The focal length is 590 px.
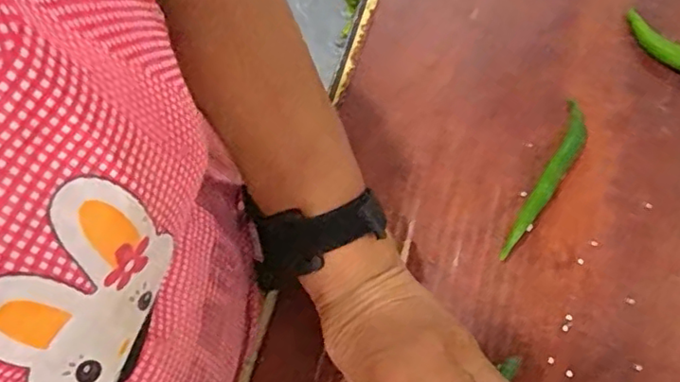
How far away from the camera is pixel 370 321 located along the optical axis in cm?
30.7

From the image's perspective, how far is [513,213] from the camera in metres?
0.392

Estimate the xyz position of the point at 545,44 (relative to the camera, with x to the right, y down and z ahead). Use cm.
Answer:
(16.1, -11.4, 45.7)

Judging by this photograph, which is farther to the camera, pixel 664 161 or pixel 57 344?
pixel 664 161

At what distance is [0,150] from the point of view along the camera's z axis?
0.523ft

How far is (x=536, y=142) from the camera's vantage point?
1.362 ft

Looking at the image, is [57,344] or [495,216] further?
[495,216]

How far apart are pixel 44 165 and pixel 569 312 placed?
1.001 feet

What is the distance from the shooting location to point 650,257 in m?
0.368

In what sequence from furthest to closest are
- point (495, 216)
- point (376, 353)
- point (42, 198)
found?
point (495, 216)
point (376, 353)
point (42, 198)

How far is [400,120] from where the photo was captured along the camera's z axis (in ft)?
1.438

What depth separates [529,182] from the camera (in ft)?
1.312

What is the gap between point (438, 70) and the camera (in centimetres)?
46.0

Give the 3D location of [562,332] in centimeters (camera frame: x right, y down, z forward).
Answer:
(13.9, 8.8, 35.1)

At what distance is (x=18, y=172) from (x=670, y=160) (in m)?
0.391

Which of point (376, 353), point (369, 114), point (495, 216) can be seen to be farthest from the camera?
point (369, 114)

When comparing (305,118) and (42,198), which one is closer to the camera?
(42,198)

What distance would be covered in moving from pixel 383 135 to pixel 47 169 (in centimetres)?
28.8

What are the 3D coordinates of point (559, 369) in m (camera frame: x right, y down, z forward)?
(0.134, 0.109, 0.342)

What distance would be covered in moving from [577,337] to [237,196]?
232 millimetres

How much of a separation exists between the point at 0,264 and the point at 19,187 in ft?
0.066

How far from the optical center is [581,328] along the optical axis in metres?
0.352

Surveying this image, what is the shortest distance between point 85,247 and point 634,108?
384mm
